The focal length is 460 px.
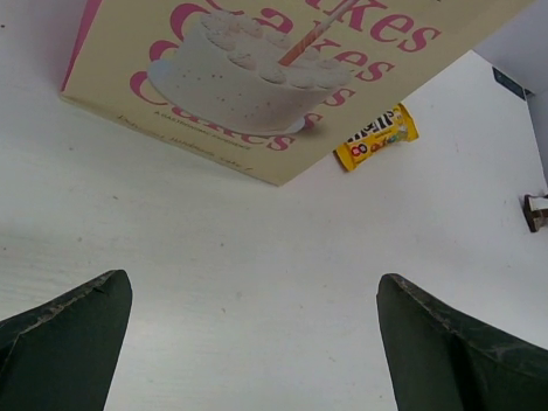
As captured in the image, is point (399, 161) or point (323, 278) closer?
point (323, 278)

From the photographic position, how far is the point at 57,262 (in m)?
0.30

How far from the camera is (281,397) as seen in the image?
0.37 metres

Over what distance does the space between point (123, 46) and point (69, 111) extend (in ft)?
0.29

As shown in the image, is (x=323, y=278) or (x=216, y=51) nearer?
(x=216, y=51)

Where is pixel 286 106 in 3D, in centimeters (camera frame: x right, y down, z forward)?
(0.9, -7.0, 32.9)

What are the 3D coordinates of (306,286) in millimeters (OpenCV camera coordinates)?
(30, 75, 422)

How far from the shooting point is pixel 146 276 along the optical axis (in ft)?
1.10

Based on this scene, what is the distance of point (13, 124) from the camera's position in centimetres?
31.7

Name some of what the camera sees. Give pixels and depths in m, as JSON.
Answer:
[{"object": "bag", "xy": [376, 137], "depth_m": 0.530}]

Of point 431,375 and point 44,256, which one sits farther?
point 44,256

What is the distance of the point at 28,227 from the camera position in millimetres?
300

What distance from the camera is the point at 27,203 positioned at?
0.30 m

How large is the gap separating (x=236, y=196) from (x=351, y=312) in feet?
0.52

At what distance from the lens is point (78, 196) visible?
0.33m

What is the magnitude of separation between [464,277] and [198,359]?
384mm

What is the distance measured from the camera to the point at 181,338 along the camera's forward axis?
335 millimetres

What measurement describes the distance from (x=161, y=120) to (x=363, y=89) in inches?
6.07
